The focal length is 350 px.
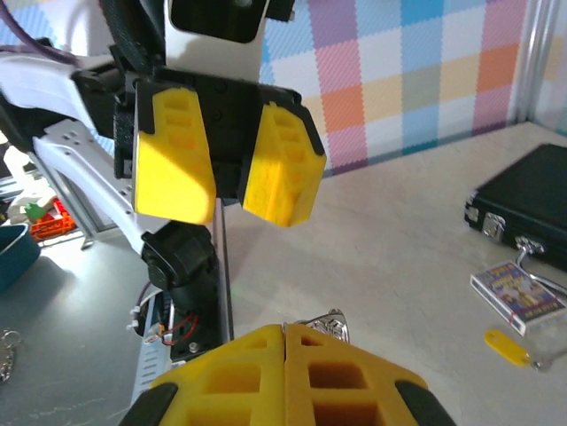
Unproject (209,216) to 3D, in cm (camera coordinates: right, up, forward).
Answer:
(-2.5, -0.1, 12.5)

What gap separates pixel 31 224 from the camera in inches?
33.58

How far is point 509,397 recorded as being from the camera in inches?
13.58

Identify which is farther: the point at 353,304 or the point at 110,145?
the point at 110,145

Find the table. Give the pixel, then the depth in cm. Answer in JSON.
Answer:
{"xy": [400, 240], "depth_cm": 55.7}

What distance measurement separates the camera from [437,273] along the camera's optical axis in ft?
1.60

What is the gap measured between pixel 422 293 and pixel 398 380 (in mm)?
443

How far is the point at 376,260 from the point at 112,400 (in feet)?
1.34

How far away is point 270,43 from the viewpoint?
64.4 cm

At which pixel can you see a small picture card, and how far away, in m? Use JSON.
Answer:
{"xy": [516, 296], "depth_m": 0.410}

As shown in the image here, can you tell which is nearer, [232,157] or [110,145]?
[232,157]

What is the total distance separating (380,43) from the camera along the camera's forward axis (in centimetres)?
67.9

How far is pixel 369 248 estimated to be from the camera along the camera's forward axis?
21.83 inches

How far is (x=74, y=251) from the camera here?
732 millimetres

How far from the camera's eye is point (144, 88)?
0.486ft

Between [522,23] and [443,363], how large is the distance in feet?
2.36

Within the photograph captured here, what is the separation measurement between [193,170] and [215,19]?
0.09 m

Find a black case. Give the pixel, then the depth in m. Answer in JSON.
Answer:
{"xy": [524, 204], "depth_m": 0.466}

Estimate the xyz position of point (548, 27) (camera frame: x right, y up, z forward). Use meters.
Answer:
(0.545, 0.376, 0.699)

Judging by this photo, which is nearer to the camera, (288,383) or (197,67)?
(288,383)
